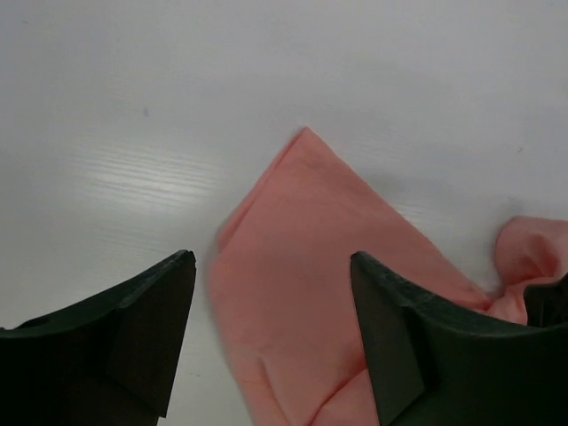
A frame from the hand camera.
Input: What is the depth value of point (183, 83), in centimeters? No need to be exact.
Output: 29 cm
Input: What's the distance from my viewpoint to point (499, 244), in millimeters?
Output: 346 mm
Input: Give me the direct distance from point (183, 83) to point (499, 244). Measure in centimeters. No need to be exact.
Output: 33 cm
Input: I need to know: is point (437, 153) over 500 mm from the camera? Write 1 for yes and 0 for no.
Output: 0
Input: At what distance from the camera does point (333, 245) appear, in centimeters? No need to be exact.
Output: 32 cm
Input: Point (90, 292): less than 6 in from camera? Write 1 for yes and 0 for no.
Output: 0
